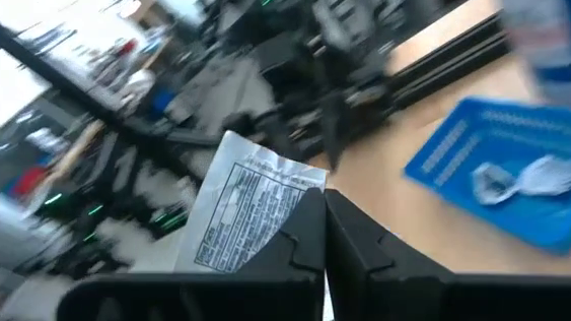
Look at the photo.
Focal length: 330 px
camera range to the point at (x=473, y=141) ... 14 inches
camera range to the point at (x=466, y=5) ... 22 inches
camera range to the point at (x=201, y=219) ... 5 inches
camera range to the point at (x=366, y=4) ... 111 inches
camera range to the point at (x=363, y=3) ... 112 inches
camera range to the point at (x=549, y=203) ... 11 inches
